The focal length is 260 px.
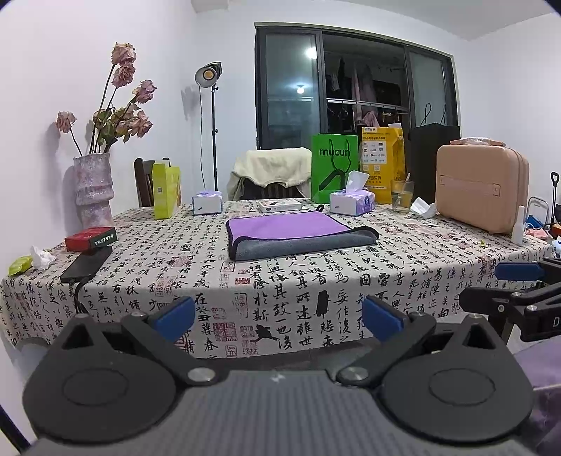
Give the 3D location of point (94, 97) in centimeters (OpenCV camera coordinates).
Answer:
(-66.9, -49.5, 68.0)

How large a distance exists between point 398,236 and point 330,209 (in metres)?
0.29

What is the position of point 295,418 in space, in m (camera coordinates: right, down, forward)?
(0.003, 0.038, 0.044)

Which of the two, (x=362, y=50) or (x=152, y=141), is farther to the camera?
(x=362, y=50)

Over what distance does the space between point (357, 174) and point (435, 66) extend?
2.81m

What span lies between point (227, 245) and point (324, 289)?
245mm

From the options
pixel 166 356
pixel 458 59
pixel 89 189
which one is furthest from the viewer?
pixel 458 59

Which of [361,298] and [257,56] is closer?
[361,298]

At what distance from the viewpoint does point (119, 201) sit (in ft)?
3.18

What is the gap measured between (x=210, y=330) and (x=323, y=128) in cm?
238.7

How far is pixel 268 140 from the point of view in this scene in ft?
7.88

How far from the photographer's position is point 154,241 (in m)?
0.57

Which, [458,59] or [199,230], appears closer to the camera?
[199,230]

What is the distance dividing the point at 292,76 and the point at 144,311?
2.54 metres

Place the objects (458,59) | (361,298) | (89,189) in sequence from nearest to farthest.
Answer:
(361,298) < (89,189) < (458,59)

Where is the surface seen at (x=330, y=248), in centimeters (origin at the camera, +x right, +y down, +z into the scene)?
(9.9, 2.8, 49.3)

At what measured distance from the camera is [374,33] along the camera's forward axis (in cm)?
202.3

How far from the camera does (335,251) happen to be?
1.576ft

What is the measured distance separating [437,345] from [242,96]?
2.46m

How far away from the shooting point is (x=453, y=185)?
662mm

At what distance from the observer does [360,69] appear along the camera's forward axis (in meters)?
2.97

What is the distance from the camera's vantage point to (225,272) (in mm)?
405

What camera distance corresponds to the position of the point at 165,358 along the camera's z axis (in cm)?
6.3
